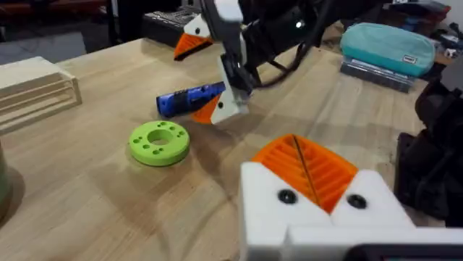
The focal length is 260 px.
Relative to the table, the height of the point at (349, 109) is 0.0 cm.
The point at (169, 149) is 2.0 cm above the table.
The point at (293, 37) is 17.8 cm above the table.
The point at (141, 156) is 1.6 cm above the table.
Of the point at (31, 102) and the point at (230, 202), the point at (230, 202) is lower.
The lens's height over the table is 28.2 cm.
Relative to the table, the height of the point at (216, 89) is 4.6 cm.
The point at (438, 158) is 7.0 cm above the table.
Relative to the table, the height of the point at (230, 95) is 9.1 cm.
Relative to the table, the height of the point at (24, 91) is 3.8 cm.
